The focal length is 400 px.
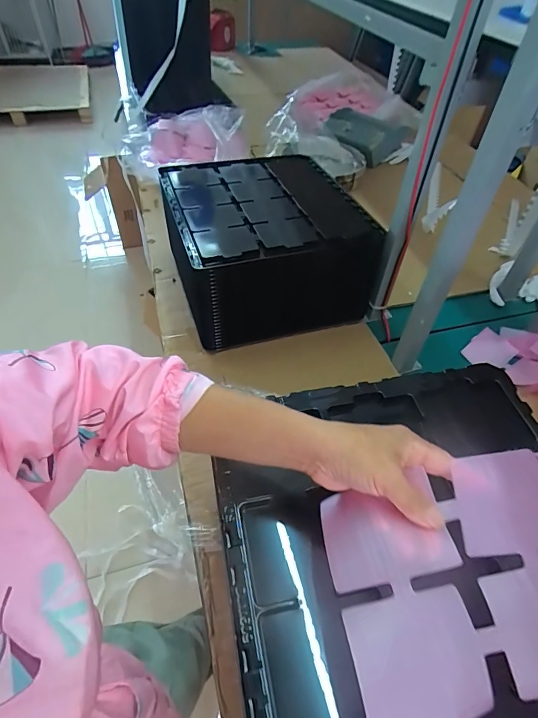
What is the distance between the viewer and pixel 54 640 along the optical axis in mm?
201

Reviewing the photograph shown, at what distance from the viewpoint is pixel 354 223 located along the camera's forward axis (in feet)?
2.385

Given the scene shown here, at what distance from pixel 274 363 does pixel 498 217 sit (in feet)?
2.671

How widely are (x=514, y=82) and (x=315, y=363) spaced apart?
489 millimetres

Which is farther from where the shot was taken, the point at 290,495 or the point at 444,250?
the point at 444,250

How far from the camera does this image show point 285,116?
3.835 feet

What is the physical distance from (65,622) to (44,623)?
0.038 feet

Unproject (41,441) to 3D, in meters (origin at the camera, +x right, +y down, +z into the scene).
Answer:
(-0.136, 0.049, 0.236)

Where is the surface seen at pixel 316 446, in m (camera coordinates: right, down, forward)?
(0.035, 0.064, 0.288)

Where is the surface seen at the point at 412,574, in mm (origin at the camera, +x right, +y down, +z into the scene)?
(100, 150, 276)

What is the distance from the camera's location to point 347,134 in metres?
1.338

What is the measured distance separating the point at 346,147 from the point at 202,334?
0.969m

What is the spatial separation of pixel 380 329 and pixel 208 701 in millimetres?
825

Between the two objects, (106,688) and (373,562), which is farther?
(106,688)

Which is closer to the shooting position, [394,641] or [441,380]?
[394,641]

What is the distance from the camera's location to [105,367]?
1.024 feet

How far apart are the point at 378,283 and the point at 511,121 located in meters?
0.351

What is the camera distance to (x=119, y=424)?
11.82 inches

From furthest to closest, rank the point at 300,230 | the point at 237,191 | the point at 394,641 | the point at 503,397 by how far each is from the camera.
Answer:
the point at 237,191 → the point at 300,230 → the point at 503,397 → the point at 394,641

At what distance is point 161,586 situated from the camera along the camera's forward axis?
3.719ft

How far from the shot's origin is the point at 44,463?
0.246 metres

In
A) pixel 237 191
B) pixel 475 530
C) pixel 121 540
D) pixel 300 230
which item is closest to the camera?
pixel 475 530

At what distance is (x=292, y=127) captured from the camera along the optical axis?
3.530 ft
